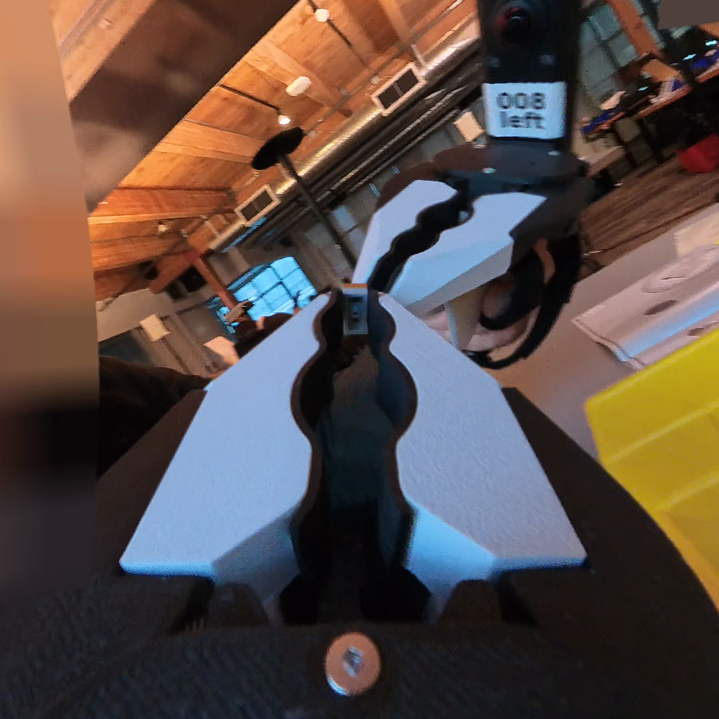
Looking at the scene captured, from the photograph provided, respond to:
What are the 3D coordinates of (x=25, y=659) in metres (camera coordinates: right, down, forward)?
(-0.038, 0.034, 0.056)

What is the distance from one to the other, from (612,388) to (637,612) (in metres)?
0.158

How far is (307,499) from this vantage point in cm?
7.4

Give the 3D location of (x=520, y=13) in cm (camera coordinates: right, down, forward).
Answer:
(7.0, -15.2, 19.8)

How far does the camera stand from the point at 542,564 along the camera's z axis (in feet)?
0.214

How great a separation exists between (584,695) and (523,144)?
255mm

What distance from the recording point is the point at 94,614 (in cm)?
6.0

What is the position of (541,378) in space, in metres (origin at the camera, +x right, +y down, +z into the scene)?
(0.200, 0.019, 0.515)

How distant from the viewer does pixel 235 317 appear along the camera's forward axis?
15.363ft

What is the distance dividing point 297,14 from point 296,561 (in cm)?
567.2

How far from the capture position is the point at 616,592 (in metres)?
0.062

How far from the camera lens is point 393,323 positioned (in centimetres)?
11.6

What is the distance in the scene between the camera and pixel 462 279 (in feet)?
0.547

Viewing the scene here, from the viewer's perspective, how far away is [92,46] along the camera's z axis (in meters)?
2.887

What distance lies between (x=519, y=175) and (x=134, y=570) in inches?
8.45

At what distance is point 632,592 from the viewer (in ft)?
0.203

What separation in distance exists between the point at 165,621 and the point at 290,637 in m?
0.017
